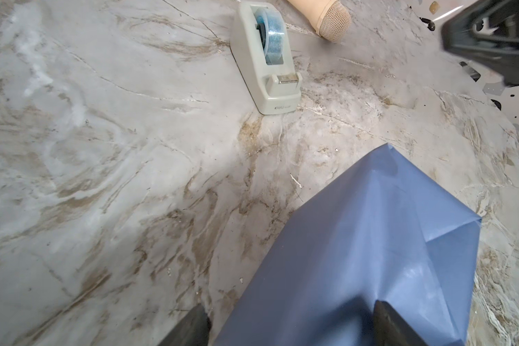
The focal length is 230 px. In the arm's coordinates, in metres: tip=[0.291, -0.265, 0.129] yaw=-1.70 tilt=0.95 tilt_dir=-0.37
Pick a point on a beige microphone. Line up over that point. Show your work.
Beige microphone: at (329, 17)
Spot straight below the gripper: (289, 321)
Gap right in the image: about 0.086 m
Gap up in the image: about 0.354 m
Image right, in the arm's axes = (cos(yaw), sin(yaw)) = (cos(-1.70), sin(-1.70)) = (-0.129, -0.992)
Image up, in the arm's axes = (-sin(yaw), cos(yaw)) = (0.992, -0.129)
Move = gap right * image right + gap up * image up = 0.086 * (-0.129, -0.992) + 0.354 * (0.992, -0.129) = (0.340, -0.131) m
New position = tip + move = (0.291, -0.265) + (0.340, -0.131) = (0.631, -0.396) m
Distance to move = sqrt(0.340^2 + (-0.131)^2) = 0.364 m
Lined up before moving (within 0.02 m)? 0.364 >= 0.02, so no
